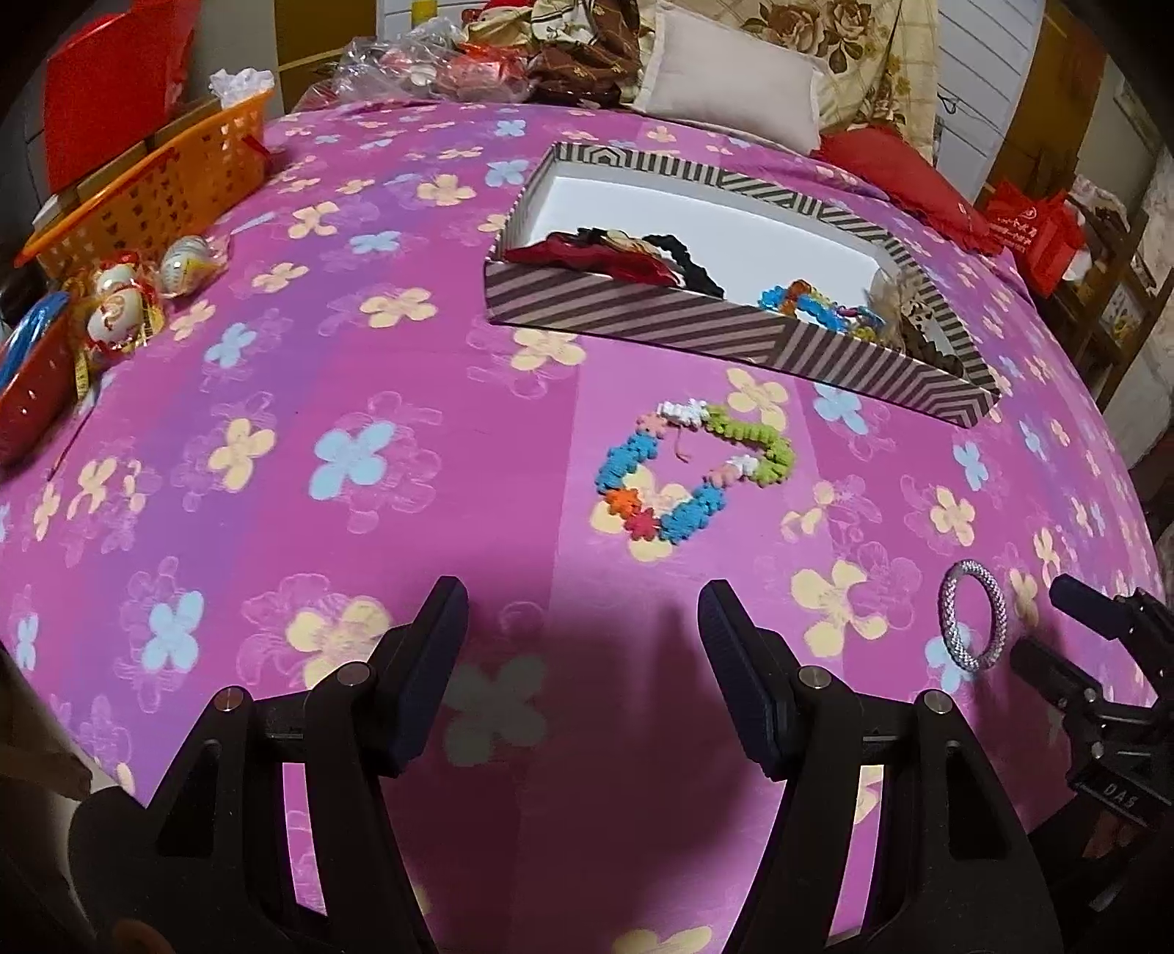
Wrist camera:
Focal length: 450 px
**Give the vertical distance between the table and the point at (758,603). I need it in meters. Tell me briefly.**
It's 0.000 m up.

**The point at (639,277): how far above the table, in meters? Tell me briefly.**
Its height is 0.040 m.

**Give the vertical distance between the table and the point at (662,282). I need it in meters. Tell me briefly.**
Its height is 0.041 m.

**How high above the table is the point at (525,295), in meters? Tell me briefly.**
It's 0.021 m up.

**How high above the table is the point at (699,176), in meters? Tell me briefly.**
Its height is 0.025 m.

